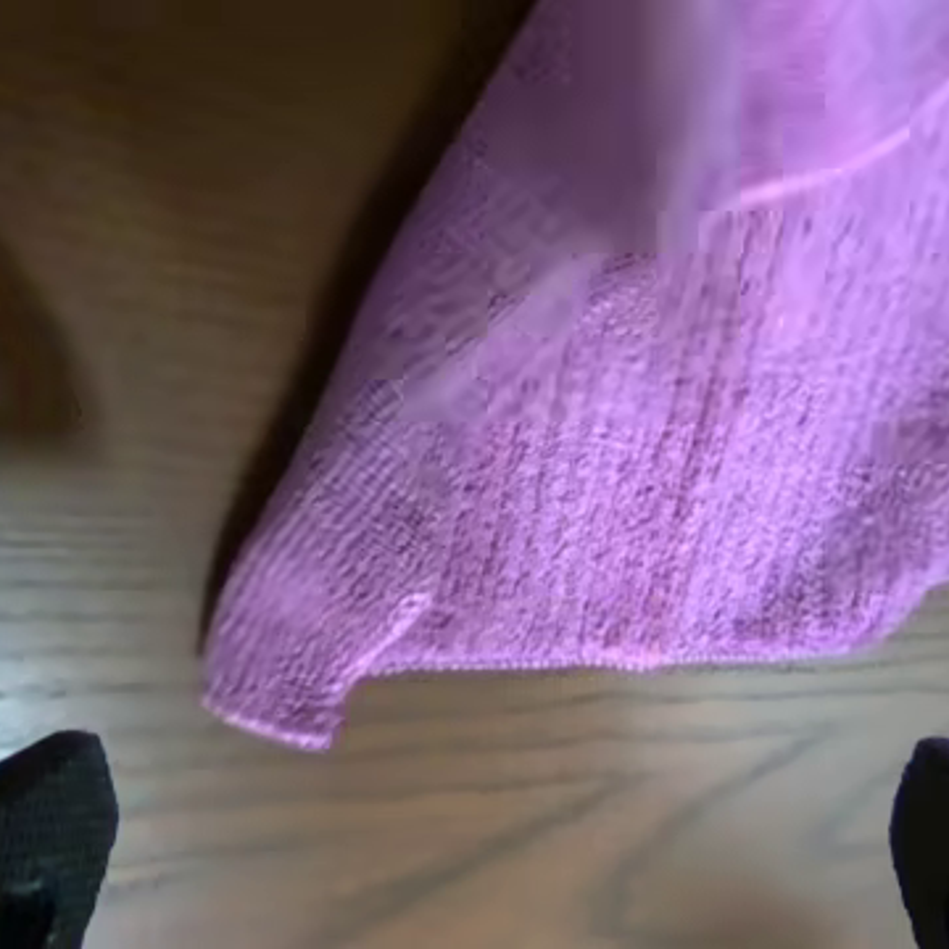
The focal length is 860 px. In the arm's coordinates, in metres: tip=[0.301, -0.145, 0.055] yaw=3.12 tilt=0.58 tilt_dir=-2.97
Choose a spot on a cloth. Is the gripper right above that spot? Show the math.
Cloth: pixel (807, 233)
Where the gripper would land: (311, 591)
Error right in the picture ≈ 0.114 m
Error up in the picture ≈ 0.051 m
Picture right, in the arm's axes = (cos(yaw), sin(yaw)) = (cos(3.12), sin(3.12)) = (-1.000, 0.022)
Picture up, in the arm's axes = (-sin(yaw), cos(yaw)) = (-0.022, -1.000)
Move = error right × picture right + error up × picture up = 0.114 × (-1.000, 0.022) + 0.051 × (-0.022, -1.000) = (-0.115, -0.048) m
Goal = tip + move = (0.301, -0.145) + (-0.115, -0.048) = (0.186, -0.193) m
Length of the move = √((-0.115)² + (-0.048)²) = 0.125 m
Lined up (within 0.02 m)? 0.125 ≥ 0.02, so no
